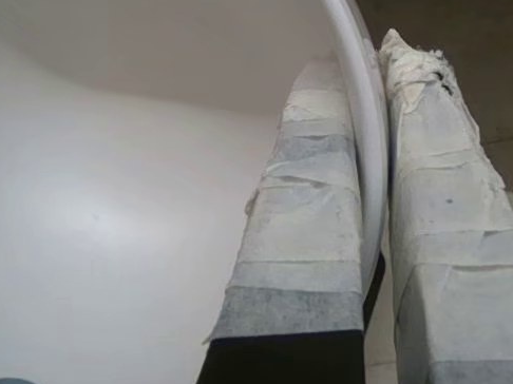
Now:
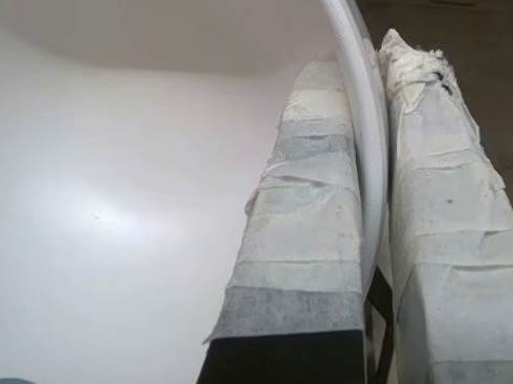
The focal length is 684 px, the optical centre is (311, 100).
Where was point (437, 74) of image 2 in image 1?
on the gripper
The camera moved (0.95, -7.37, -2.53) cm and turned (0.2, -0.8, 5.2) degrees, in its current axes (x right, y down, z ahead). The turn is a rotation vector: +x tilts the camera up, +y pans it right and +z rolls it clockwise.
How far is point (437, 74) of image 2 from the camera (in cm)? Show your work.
Same point in image 1: it moves with the camera, so can't triangulate
Depth by eye ≈ 12.1 cm
